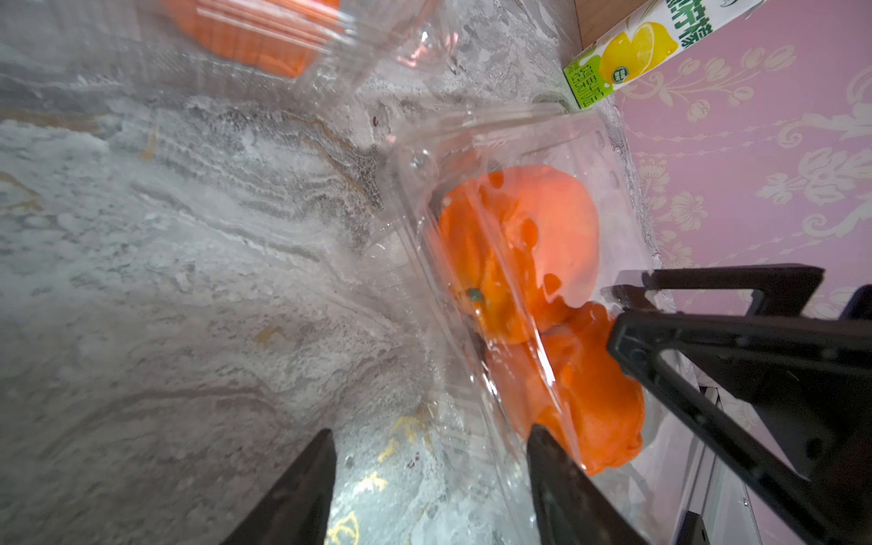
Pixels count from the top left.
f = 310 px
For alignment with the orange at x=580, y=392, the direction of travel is right.
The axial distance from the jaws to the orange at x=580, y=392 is 25 millimetres.
